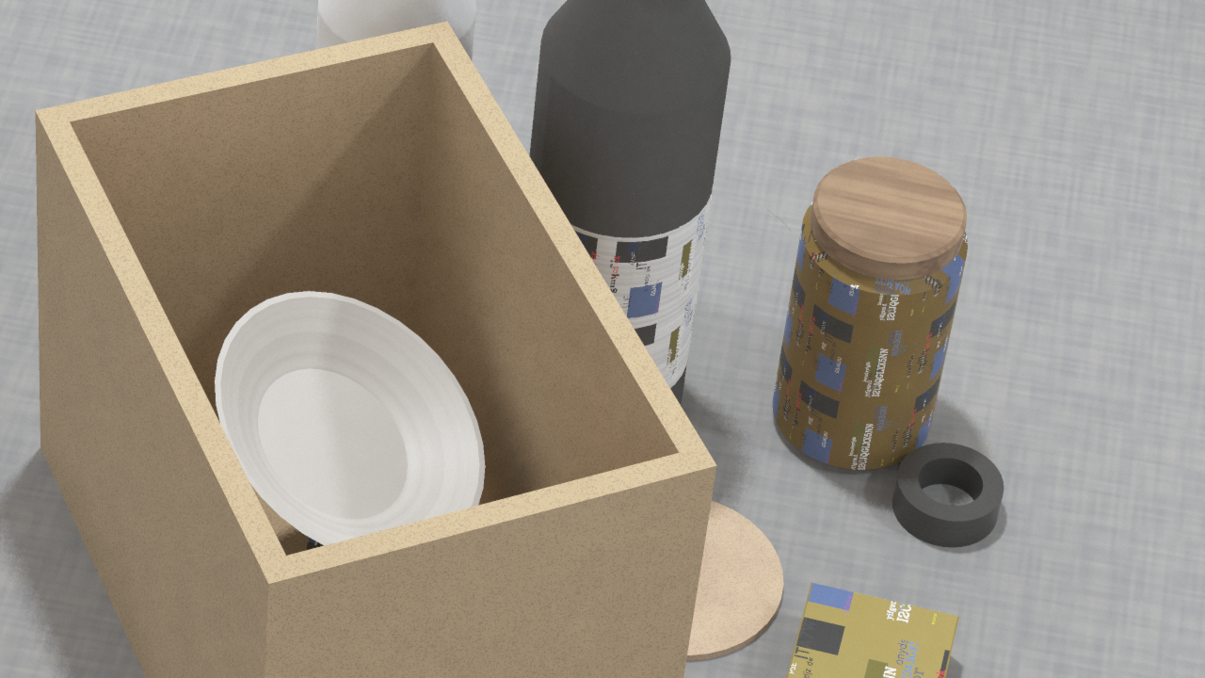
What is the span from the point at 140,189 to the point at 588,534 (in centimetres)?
30.5

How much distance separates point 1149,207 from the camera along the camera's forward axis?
2.161 meters

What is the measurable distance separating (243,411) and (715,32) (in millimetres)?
276

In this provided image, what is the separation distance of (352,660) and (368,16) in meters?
0.364

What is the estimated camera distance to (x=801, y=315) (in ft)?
6.407

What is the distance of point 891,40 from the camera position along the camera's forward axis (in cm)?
224.0

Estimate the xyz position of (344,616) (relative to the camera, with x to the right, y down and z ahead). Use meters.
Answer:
(-0.106, 0.114, 1.660)

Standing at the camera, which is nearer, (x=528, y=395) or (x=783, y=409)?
(x=528, y=395)

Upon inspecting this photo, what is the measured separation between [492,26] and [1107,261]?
363 mm

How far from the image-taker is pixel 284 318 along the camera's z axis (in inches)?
73.05

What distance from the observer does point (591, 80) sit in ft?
5.997

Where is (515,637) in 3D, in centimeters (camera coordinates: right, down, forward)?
(-3.7, 12.7, 171.9)

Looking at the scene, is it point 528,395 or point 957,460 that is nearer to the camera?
point 528,395

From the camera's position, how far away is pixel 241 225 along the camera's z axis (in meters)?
1.901

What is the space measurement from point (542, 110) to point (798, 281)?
167 mm

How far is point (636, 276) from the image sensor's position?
6.238 ft

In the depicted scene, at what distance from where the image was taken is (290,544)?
6.340 feet

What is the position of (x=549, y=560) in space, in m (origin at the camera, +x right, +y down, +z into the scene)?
(-0.022, 0.093, 1.691)

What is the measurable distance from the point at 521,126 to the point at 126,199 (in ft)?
1.168

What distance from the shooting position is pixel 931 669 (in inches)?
73.93
